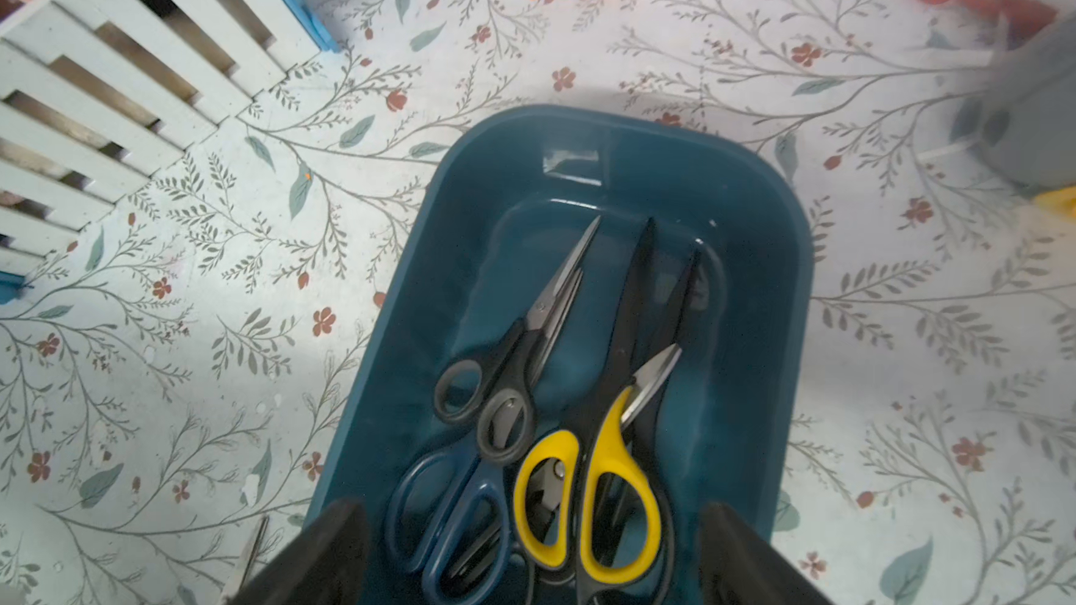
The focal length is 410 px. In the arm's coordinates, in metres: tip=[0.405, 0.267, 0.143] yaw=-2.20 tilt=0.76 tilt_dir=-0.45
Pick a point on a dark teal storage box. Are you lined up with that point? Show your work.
Dark teal storage box: at (546, 165)
Where the gripper would land if lowered straight down: (565, 473)
Gap right in the image ≈ -0.008 m
Gap up in the image ≈ 0.152 m
Image right, in the arm's axes = (cos(yaw), sin(yaw)) = (cos(-2.20), sin(-2.20)) = (-0.589, -0.808)
Image up, in the arm's axes = (-sin(yaw), cos(yaw)) = (0.808, -0.589)
Move = gap right × image right + gap up × image up = -0.008 × (-0.589, -0.808) + 0.152 × (0.808, -0.589) = (0.128, -0.083) m
Goal = tip + move = (0.405, 0.267) + (0.128, -0.083) = (0.533, 0.184) m
Length of the move = √(0.128² + (-0.083)²) = 0.153 m
Lined up (within 0.02 m)? 0.153 ≥ 0.02, so no
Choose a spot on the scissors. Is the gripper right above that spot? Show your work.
Scissors: at (477, 483)
Where the gripper would land if lowered straight down: (565, 473)
Gap right in the image ≈ -0.045 m
Gap up in the image ≈ -0.007 m
Image right, in the arm's axes = (cos(yaw), sin(yaw)) = (cos(-2.20), sin(-2.20)) = (-0.589, -0.808)
Image up, in the arm's axes = (-sin(yaw), cos(yaw)) = (0.808, -0.589)
Move = gap right × image right + gap up × image up = -0.045 × (-0.589, -0.808) + (-0.007) × (0.808, -0.589) = (0.021, 0.040) m
Goal = tip + move = (0.405, 0.267) + (0.021, 0.040) = (0.426, 0.307) m
Length of the move = √(0.021² + 0.040²) = 0.045 m
Lined up (within 0.02 m)? 0.045 ≥ 0.02, so no
